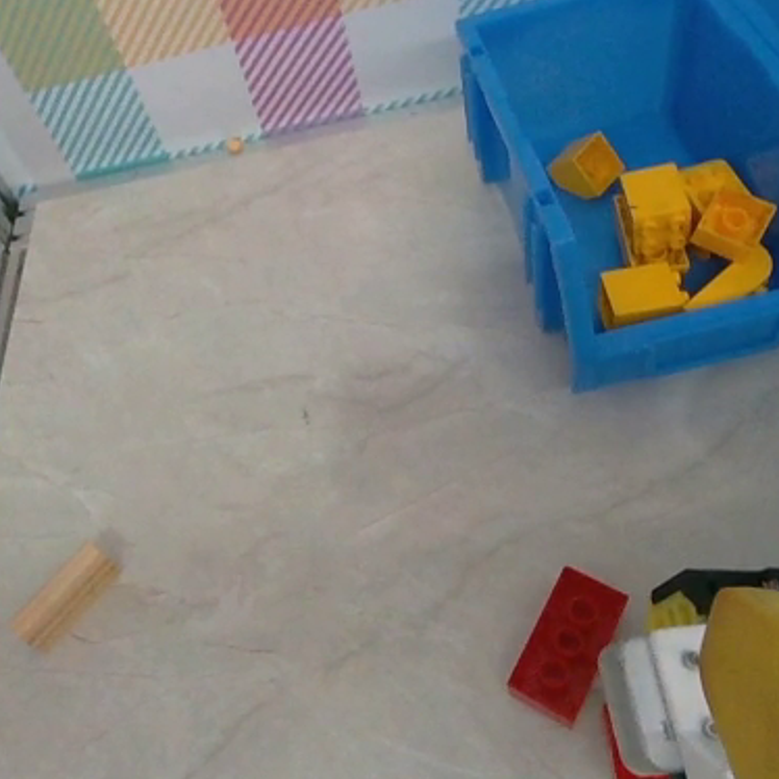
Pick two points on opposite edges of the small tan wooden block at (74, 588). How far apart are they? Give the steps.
Real size ≈ 6.0 cm
Edge pixels: (24, 640), (105, 556)
Size in pixels = sqrt((105 - 24)^2 + (640 - 556)^2) = 117 px
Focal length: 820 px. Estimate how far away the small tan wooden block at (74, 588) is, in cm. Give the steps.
Distance = focal length * real size / size in pixels = 820 * 6.0 / 117 = 42.1 cm
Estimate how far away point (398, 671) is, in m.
0.405
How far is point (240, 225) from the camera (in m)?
0.623
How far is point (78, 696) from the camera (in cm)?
43.6
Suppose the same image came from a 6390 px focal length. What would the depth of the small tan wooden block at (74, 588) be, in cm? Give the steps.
Distance = focal length * real size / size in pixels = 6390 * 6.0 / 117 = 327.7 cm
